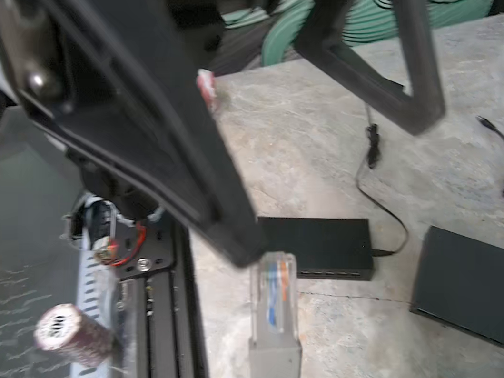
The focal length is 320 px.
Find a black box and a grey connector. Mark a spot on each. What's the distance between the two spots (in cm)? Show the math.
Black box: at (329, 245), depth ≈ 38.0 cm
Grey connector: at (275, 348), depth ≈ 7.8 cm
Gap in the image plane ≈ 6.5 cm
Depth gap = 38.0 - 7.8 = 30.2 cm
Distance = √(gap in the image plane² + depth gap²) = √(6.5² + 30.2²) = 30.9 cm
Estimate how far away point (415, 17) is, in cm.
11.4
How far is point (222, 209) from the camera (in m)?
0.07
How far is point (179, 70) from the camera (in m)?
0.06
